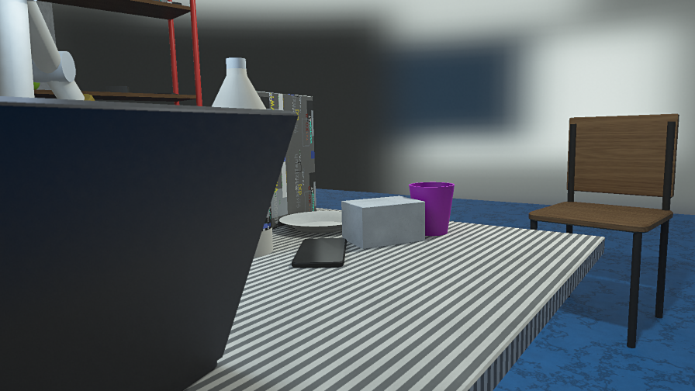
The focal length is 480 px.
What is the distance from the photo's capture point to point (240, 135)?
0.293 m

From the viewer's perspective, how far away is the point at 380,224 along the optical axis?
2.617 feet

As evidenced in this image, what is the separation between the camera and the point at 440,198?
2.810 feet

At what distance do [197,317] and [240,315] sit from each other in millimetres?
181

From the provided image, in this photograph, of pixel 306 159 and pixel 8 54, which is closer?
pixel 8 54

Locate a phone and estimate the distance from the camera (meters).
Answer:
(320, 253), 0.738 meters

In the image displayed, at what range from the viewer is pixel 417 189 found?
2.833ft

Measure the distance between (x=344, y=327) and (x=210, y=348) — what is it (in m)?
0.144

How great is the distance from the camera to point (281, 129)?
332 millimetres

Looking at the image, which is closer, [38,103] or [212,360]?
[38,103]

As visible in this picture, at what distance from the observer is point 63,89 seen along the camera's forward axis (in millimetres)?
836

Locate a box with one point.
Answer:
(383, 221)

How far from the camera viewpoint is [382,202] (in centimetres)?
83.4

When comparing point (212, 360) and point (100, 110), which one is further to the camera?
point (212, 360)

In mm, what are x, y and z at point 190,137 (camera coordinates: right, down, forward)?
(-84, -31, 254)

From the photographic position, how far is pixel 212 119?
0.864 feet

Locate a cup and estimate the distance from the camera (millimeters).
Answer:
[434, 205], 858 millimeters

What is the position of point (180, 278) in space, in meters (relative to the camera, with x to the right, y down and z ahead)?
(-0.106, 0.053, 0.302)

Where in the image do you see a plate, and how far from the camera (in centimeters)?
(315, 220), 102.3 centimeters

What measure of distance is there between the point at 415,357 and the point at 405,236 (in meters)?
0.416

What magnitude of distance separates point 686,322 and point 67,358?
92.32 inches
